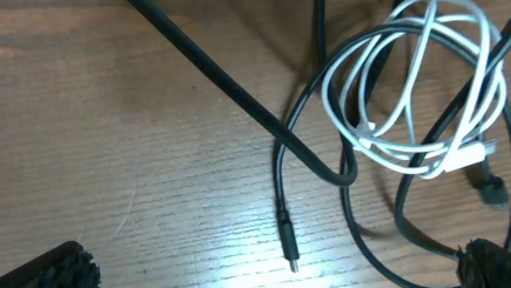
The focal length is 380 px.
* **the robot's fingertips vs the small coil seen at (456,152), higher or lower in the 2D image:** lower
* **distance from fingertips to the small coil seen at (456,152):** 11.1 cm
